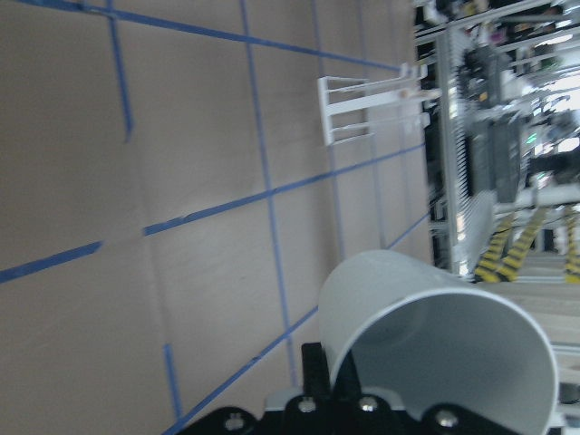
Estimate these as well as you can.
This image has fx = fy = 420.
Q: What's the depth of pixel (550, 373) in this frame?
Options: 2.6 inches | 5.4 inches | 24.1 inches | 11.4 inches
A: 5.4 inches
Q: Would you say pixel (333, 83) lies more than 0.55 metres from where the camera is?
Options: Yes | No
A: Yes
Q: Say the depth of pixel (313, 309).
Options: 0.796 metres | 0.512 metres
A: 0.796 metres
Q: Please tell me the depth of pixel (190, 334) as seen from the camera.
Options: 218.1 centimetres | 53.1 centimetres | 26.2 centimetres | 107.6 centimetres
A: 53.1 centimetres
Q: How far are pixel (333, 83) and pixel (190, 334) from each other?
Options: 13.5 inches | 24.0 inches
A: 24.0 inches
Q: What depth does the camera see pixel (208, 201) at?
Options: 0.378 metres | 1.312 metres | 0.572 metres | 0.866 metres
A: 0.572 metres
